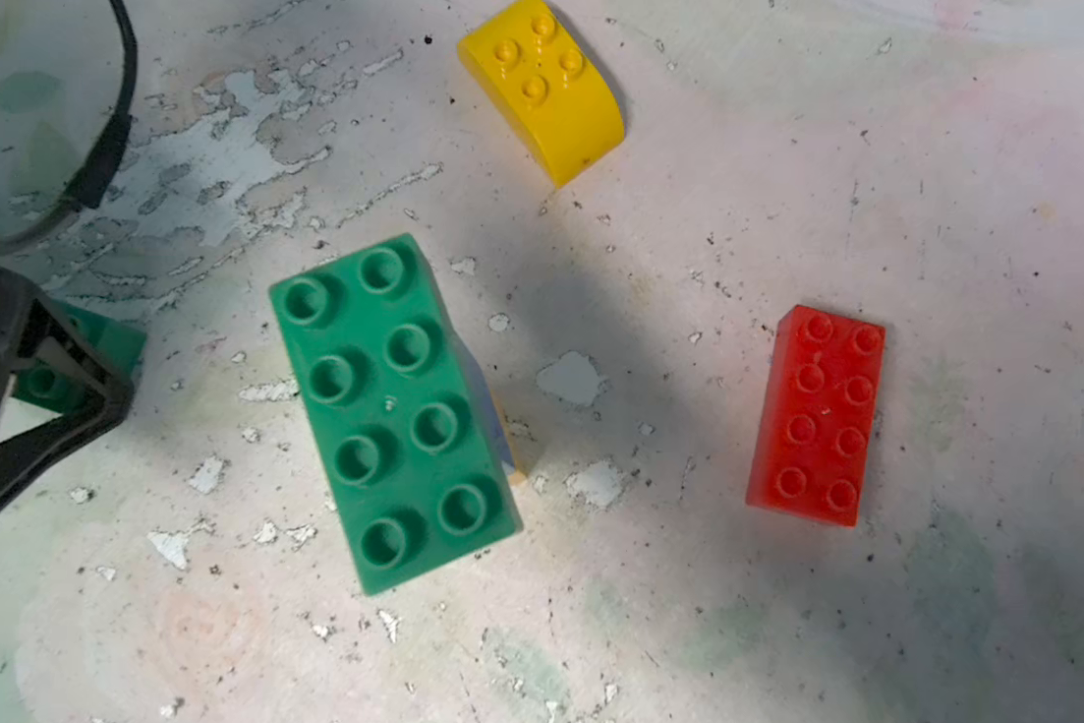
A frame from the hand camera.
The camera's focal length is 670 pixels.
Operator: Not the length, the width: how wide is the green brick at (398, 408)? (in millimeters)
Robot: roughly 34 mm
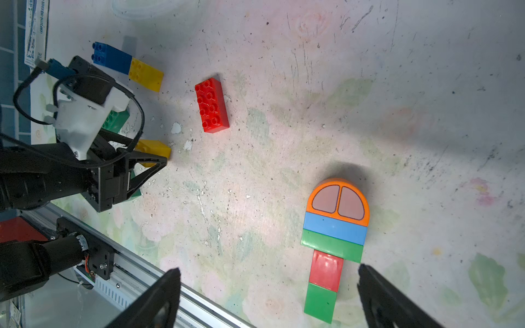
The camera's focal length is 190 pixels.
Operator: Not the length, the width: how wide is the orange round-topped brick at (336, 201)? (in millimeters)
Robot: roughly 40 mm
